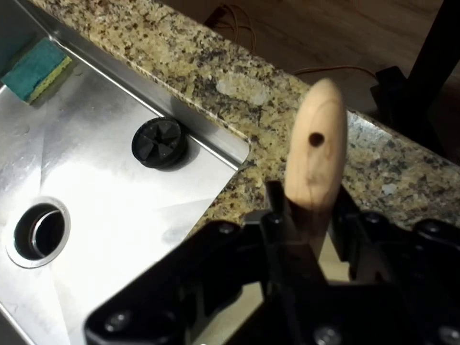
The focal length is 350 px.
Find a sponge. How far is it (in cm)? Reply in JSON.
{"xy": [37, 70], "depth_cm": 62.3}
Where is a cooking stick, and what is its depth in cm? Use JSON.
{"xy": [317, 144], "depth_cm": 13.5}
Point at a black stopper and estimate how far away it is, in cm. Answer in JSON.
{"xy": [159, 143], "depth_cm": 53.5}
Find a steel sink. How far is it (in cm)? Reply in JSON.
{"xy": [102, 201], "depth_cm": 55.7}
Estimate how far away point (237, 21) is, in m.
1.419
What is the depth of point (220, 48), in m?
0.406
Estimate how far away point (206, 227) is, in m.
0.124
